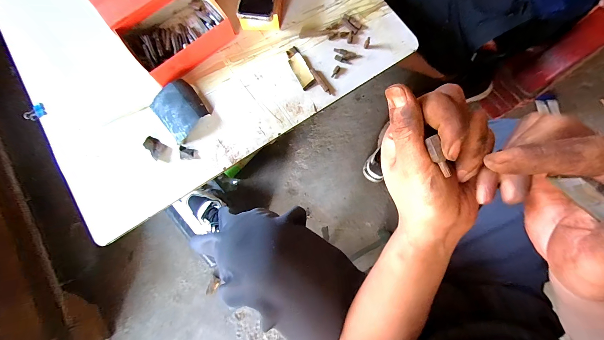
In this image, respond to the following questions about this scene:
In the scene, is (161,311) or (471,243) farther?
(161,311)

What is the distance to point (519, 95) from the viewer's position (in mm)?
844

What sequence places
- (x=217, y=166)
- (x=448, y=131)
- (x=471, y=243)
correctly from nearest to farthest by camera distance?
(x=448, y=131) → (x=471, y=243) → (x=217, y=166)

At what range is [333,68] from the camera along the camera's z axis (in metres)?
0.563

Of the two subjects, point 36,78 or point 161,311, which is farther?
point 161,311

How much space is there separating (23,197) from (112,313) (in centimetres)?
48.7

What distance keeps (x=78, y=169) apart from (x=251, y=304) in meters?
0.525

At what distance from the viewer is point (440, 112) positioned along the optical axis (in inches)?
6.51

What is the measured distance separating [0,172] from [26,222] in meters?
0.181

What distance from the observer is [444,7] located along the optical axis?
0.683m

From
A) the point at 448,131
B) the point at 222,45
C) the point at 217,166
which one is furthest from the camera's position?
the point at 222,45

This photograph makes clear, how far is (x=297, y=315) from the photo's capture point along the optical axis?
1.034 feet

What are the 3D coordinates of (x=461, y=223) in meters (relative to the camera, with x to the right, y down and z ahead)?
(0.124, 0.042, 0.201)

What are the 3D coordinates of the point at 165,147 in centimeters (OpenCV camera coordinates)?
(-28.4, -4.7, 53.5)

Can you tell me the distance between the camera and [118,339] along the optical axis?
85.2 centimetres

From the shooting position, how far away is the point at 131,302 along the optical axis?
88.8 centimetres

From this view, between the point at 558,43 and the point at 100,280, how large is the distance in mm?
1486

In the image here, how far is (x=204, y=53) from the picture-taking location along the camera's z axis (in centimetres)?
57.3

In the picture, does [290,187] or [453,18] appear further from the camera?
[290,187]

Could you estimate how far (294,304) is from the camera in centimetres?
31.1

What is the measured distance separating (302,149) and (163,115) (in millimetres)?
540

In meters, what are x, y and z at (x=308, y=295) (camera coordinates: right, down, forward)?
(0.008, 0.157, 0.325)
